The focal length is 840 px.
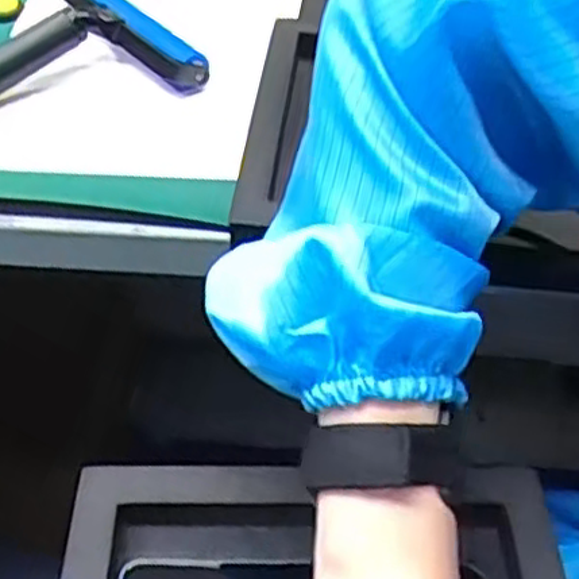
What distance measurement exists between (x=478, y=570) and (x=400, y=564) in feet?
0.40

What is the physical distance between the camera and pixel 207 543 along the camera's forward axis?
16.12 inches

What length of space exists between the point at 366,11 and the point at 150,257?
25.3 cm

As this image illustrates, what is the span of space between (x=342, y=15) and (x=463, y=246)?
0.10 m

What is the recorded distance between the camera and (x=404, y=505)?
296 millimetres

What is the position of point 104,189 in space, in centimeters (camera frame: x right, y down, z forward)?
(-11.4, -6.2, 51.1)

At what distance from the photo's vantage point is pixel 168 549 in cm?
40.4

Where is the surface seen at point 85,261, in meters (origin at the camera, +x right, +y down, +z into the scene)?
(-0.130, -0.018, 0.528)

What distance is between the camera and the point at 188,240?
507mm

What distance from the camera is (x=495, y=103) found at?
321 millimetres

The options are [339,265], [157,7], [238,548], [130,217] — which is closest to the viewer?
[339,265]

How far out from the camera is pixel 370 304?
0.28m

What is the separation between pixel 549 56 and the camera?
10.92 inches

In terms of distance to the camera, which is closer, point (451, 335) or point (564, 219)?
point (451, 335)

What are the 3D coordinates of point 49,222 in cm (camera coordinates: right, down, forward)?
(-14.8, -4.1, 50.9)

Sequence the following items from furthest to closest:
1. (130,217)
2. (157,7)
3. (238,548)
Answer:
1. (157,7)
2. (130,217)
3. (238,548)

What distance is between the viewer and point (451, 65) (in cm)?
28.6

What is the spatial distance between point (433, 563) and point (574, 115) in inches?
6.19

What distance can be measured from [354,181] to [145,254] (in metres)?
0.24

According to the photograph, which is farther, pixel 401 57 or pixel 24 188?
pixel 24 188

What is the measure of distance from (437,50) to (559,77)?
1.59 inches

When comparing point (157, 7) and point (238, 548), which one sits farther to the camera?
point (157, 7)

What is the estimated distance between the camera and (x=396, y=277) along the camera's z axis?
29.3 centimetres
